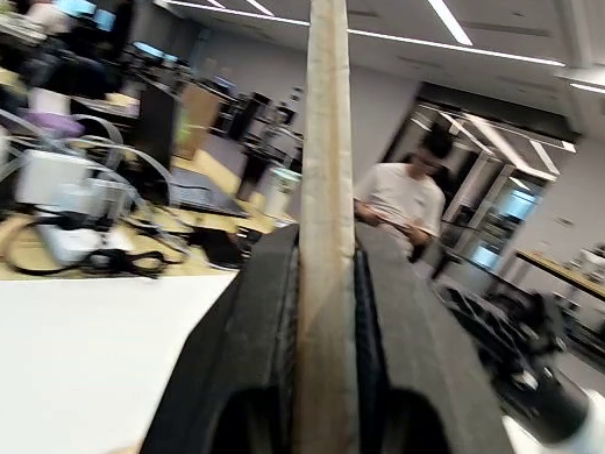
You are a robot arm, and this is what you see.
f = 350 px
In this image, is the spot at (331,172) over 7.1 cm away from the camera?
Yep.
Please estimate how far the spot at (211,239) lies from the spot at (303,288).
73.0 cm.
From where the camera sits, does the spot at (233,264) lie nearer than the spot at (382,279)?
Nope.
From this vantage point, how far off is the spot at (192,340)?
6.3 cm.
